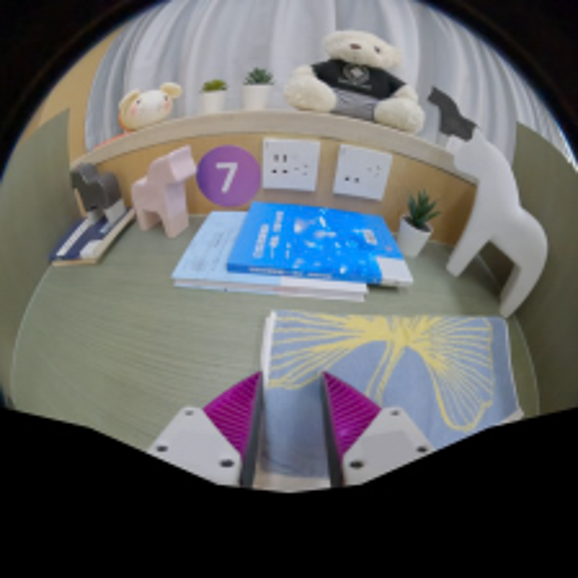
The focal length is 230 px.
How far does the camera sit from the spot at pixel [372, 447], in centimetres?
6.9

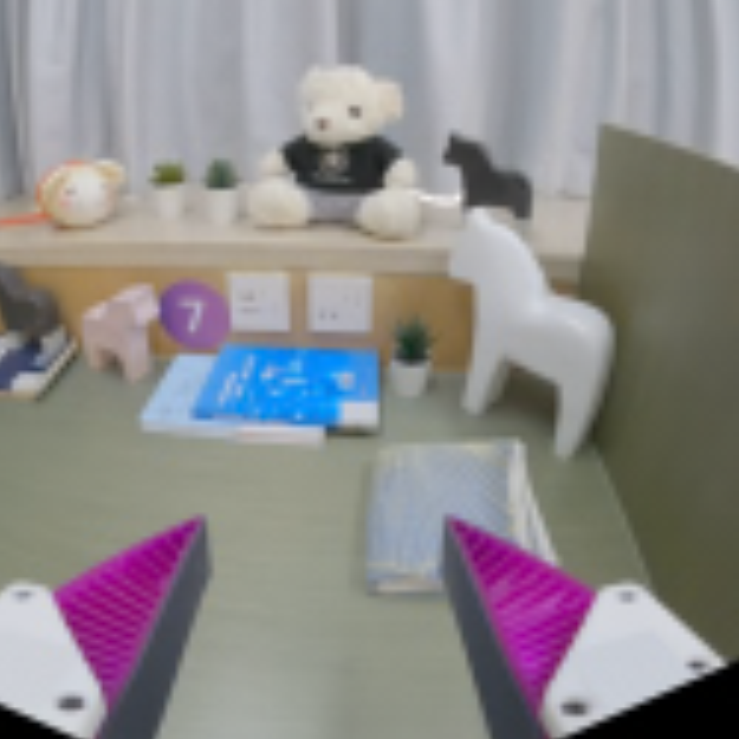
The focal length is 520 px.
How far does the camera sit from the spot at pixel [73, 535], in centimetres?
47.7

